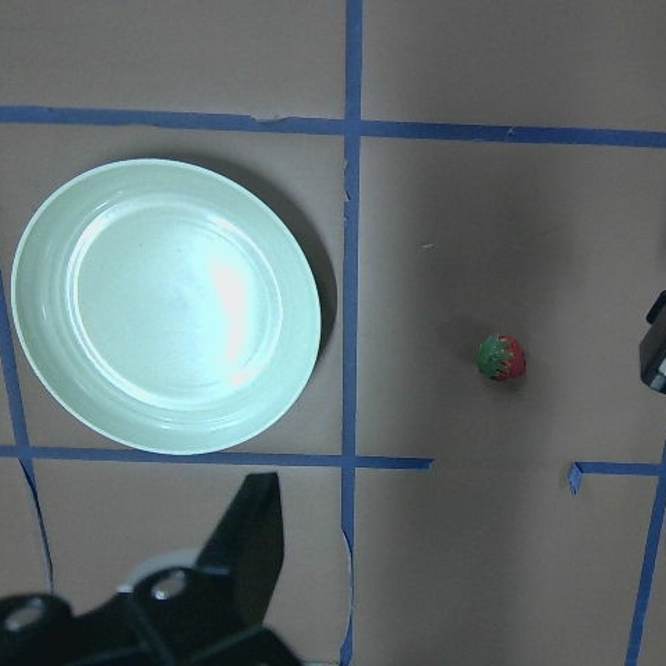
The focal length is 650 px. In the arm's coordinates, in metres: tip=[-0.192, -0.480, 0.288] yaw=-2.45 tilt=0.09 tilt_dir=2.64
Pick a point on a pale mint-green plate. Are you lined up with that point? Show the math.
Pale mint-green plate: at (168, 311)
Where the gripper would land: (439, 266)
Offset right in the image ≈ -0.182 m
Offset up in the image ≈ -0.026 m
Image right, in the arm's axes = (cos(yaw), sin(yaw)) = (cos(-2.45), sin(-2.45)) = (-0.770, -0.638)
Image up, in the arm's axes = (-sin(yaw), cos(yaw)) = (0.638, -0.770)
Move = offset right × image right + offset up × image up = -0.182 × (-0.770, -0.638) + (-0.026) × (0.638, -0.770) = (0.124, 0.136) m
Goal = tip + move = (-0.192, -0.480) + (0.124, 0.136) = (-0.068, -0.344) m
Length of the move = √(0.124² + 0.136²) = 0.184 m
Lined up (within 0.02 m)? 0.184 ≥ 0.02, so no
